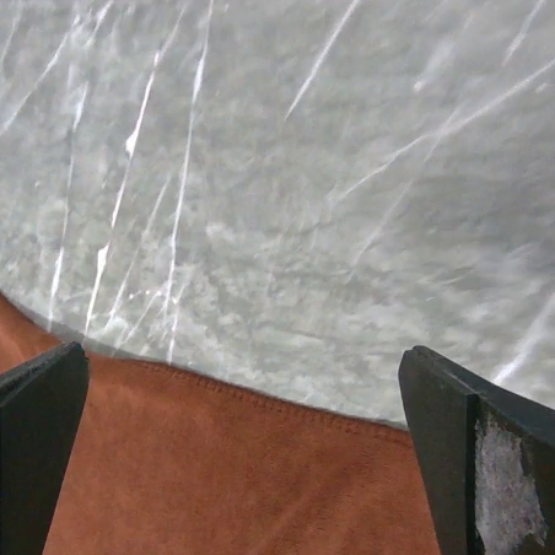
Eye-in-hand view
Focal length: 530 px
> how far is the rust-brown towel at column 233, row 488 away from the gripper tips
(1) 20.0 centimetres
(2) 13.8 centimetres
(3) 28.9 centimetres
2
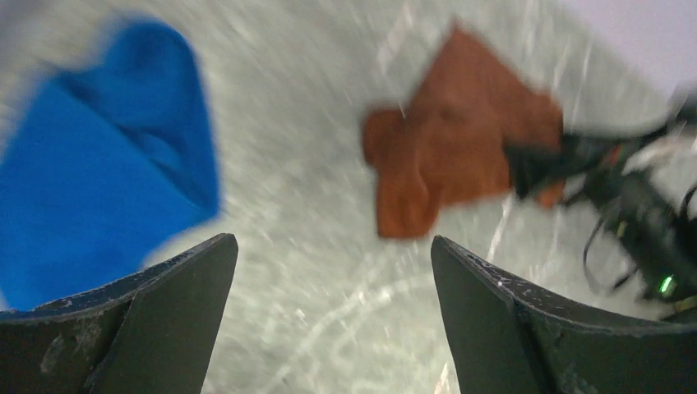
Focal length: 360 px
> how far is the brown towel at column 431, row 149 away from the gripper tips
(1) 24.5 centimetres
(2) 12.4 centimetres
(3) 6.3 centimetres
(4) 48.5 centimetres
1
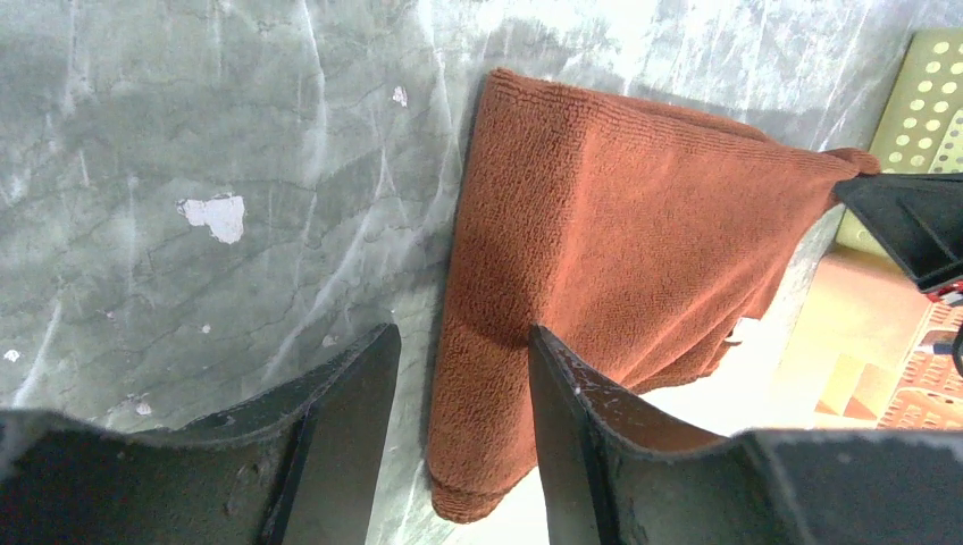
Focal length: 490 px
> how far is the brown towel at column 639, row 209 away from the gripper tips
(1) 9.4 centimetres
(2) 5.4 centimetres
1
